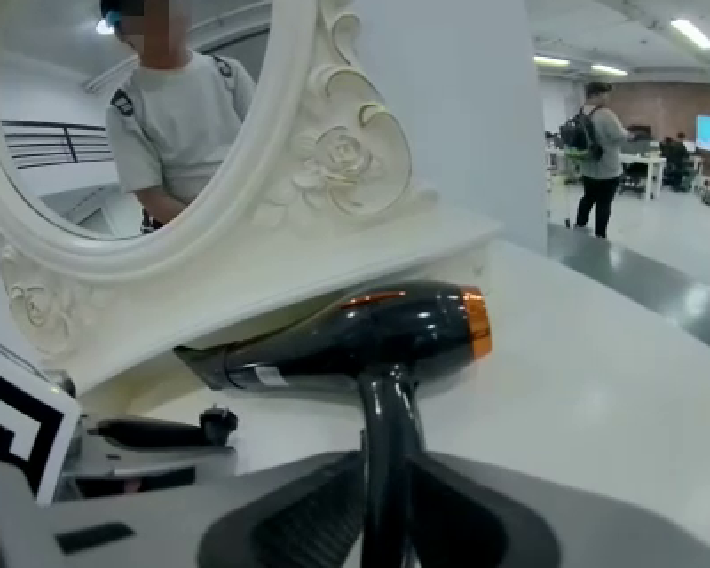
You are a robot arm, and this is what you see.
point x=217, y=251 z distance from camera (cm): 32.6
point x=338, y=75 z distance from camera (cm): 26.8
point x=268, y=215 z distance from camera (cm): 32.6
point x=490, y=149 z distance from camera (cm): 38.0
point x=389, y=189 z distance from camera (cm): 32.9
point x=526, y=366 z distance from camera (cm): 19.7
